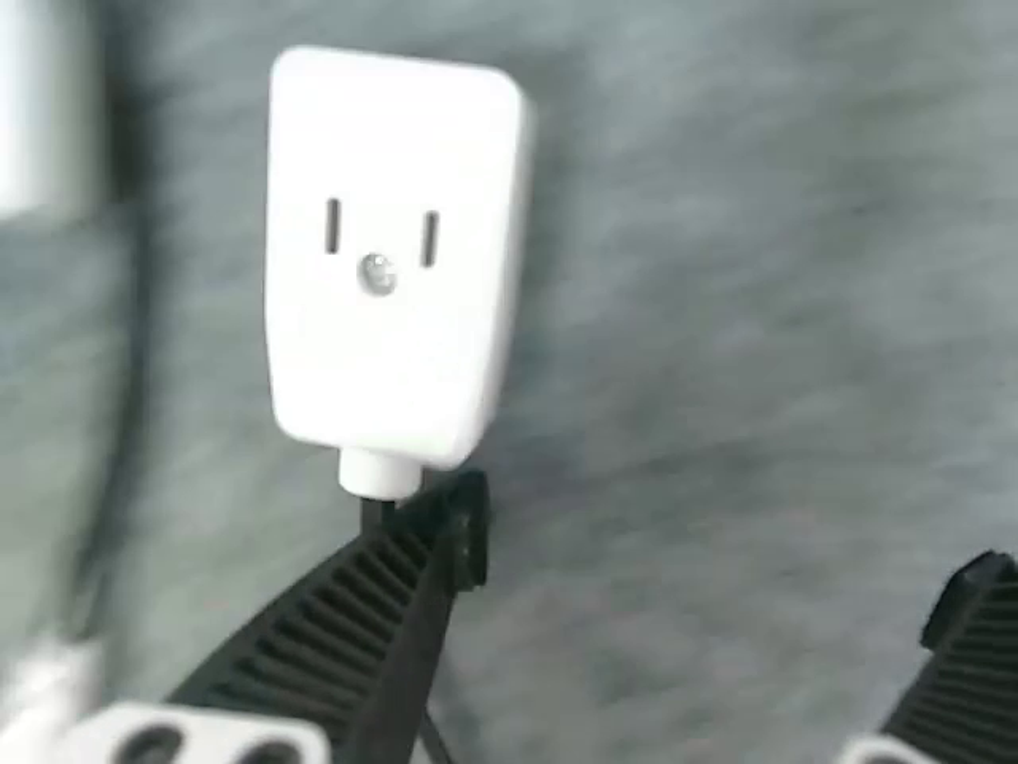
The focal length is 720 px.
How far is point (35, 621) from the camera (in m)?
0.110
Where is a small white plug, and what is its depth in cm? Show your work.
Location: (401, 155)
Edge pixels: (387, 499), (403, 60)
Apparent span = √((403 - 387)² + (499 - 60)²) = 439 px
Physical span ≈ 5.8 cm
Distance from the camera = focal length · physical span / apparent span = 720 · 5.8 / 439 = 9.5 cm
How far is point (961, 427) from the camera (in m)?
0.126
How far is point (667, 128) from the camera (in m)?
0.111
